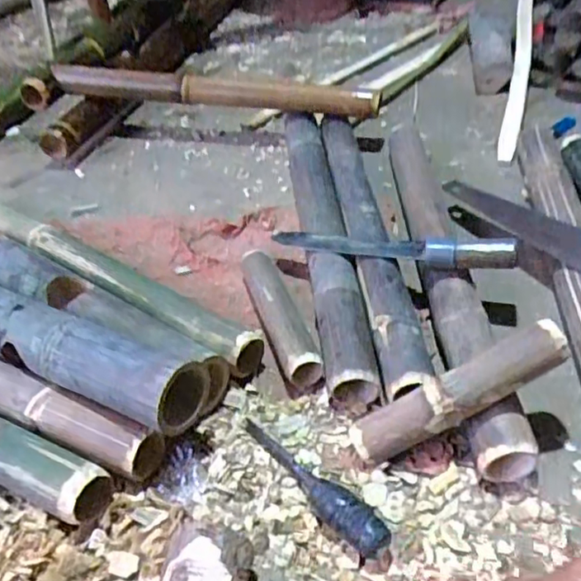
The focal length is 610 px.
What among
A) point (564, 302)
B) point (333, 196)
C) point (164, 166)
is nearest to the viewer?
point (564, 302)

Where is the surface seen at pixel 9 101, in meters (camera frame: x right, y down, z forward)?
(-0.652, -0.439, 1.417)

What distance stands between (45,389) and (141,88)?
27.70 inches

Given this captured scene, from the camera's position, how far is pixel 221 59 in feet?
5.030

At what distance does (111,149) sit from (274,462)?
2.454ft

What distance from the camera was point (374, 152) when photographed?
3.405ft

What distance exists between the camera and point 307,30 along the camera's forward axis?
62.53 inches

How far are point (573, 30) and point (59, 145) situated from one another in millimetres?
984

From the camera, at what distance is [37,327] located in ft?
2.138

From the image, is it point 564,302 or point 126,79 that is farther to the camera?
point 126,79

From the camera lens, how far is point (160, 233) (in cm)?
94.3

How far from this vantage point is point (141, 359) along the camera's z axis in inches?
23.24

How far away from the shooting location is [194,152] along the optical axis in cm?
114.6

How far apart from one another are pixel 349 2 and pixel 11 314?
1.181 meters

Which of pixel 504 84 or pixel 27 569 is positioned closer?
pixel 27 569

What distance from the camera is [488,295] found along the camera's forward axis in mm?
817

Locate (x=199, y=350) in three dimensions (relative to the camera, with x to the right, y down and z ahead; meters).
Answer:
(-0.100, 0.066, 0.671)

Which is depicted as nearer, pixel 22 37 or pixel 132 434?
pixel 132 434

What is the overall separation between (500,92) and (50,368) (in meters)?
0.959

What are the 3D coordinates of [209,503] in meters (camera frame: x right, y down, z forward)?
(-0.080, 0.211, 0.604)

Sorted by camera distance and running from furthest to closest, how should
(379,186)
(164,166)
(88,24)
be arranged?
(88,24) > (164,166) > (379,186)

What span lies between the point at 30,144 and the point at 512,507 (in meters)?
1.075

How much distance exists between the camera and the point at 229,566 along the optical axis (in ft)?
1.687
